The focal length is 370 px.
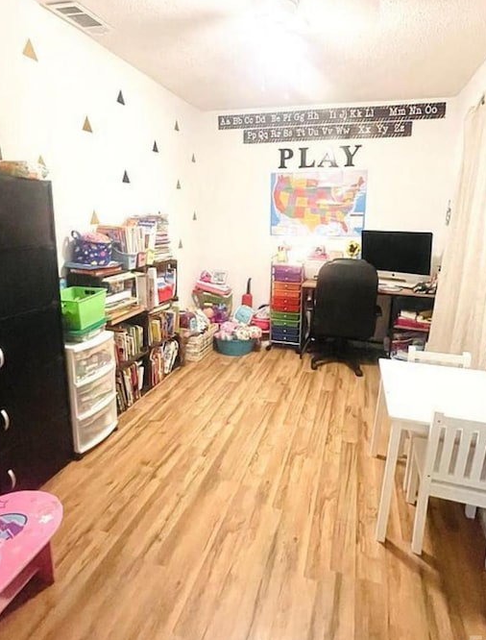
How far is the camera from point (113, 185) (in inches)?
108

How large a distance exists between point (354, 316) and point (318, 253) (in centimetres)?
98

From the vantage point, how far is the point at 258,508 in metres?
1.87

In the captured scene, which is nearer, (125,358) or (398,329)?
(125,358)

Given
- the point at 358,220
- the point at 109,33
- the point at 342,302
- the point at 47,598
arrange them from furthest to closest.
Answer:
the point at 358,220
the point at 342,302
the point at 109,33
the point at 47,598

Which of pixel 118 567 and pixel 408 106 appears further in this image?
pixel 408 106

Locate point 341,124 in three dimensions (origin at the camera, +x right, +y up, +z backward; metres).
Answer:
(0.97, 1.94, -3.49)

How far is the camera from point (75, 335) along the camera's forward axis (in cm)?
214

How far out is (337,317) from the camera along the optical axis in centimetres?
318

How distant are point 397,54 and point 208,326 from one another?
275 centimetres

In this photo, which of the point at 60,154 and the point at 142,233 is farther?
the point at 142,233

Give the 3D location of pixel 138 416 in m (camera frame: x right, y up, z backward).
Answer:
(-0.71, -0.65, -2.69)

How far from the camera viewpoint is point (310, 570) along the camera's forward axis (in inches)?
61.3

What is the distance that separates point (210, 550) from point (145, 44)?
2906 mm

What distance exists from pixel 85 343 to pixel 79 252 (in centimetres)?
63

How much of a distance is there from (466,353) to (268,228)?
248 cm

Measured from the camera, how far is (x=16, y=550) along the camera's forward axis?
136 centimetres

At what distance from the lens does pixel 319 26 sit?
2.01 meters

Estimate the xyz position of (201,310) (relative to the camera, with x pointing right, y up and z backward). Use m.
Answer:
(-0.43, 0.11, -3.98)

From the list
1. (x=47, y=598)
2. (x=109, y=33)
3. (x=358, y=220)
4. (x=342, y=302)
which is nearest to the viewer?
(x=47, y=598)

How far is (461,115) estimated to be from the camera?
3.04 metres

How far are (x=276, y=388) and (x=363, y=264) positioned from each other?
124 cm

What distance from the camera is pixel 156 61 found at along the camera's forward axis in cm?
264
